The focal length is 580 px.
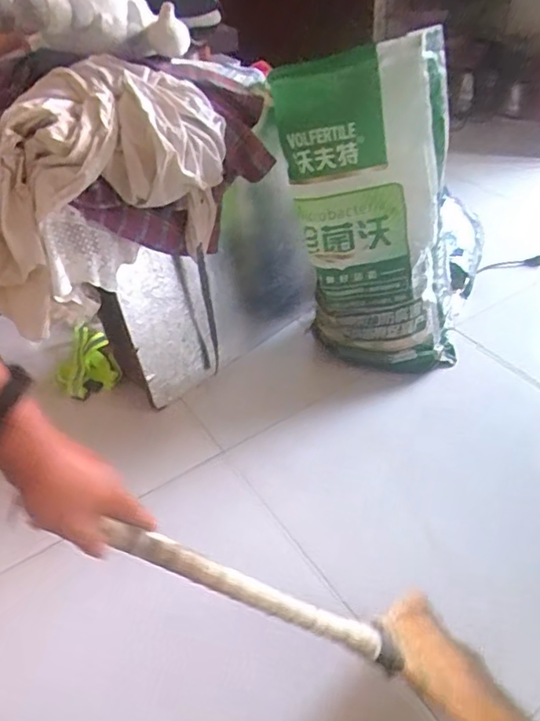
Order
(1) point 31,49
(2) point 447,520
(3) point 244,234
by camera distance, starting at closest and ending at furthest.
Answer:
(1) point 31,49
(2) point 447,520
(3) point 244,234

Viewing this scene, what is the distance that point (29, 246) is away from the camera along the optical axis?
1055mm

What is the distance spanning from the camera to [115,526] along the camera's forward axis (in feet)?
1.721

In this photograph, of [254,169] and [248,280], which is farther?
[248,280]

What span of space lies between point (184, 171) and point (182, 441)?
651 mm

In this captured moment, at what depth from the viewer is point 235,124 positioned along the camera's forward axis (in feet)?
4.003

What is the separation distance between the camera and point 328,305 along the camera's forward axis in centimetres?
143.2

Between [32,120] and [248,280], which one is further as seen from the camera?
[248,280]

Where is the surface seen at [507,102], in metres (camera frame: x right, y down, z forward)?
(1.024, -1.112, 2.496)

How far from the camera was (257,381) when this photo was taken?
63.02 inches

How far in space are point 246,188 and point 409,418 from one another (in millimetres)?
698

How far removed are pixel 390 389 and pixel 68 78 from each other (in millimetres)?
1015

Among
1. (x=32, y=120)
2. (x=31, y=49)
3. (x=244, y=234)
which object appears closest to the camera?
(x=32, y=120)

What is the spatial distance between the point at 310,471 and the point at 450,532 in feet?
1.190

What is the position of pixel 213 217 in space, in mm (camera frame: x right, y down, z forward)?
(-128, -326, 1317)

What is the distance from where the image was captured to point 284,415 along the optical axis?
5.071 ft

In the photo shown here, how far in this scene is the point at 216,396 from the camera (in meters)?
1.590

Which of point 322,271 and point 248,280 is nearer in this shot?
point 322,271

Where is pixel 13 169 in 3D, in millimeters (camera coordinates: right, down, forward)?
(-465, -347, 1050)

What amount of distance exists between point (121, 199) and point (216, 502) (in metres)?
0.681

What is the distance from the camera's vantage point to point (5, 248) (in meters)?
1.082

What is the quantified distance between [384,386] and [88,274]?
0.798 metres

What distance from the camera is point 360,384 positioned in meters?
1.539
